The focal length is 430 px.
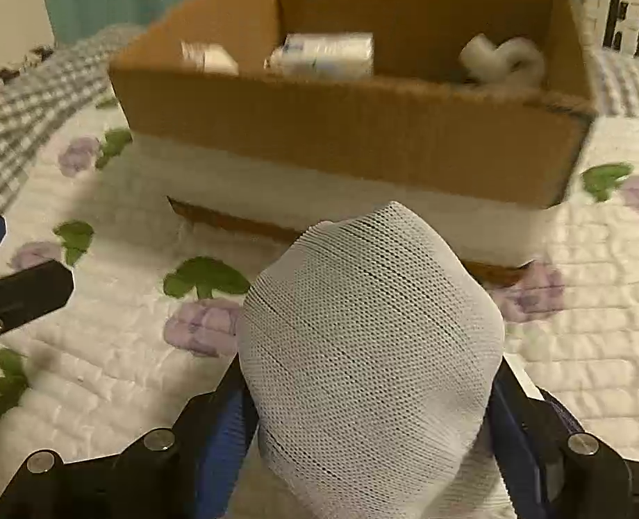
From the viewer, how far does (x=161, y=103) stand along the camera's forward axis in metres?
0.176

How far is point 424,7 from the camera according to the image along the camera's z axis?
0.858 ft

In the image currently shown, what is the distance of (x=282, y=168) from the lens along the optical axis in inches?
7.11

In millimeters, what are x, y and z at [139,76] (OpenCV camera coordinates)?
(-83, -80, 168)

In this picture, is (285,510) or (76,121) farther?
(76,121)

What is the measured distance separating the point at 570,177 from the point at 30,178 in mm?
381

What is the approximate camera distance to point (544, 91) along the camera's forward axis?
0.210 metres

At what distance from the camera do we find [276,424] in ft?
0.317

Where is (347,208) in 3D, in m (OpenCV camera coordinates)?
(0.012, -0.022, 0.187)

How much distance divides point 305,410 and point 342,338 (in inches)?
0.75

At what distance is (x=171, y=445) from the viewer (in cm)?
7.5

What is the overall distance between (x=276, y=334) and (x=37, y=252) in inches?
9.31

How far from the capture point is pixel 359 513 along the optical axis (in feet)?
0.294

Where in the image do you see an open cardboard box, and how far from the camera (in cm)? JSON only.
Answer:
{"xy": [358, 128], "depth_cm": 15.0}

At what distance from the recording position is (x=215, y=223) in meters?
0.248

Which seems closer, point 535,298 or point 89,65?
point 535,298

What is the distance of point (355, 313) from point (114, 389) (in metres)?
0.159

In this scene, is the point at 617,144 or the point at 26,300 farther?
the point at 617,144
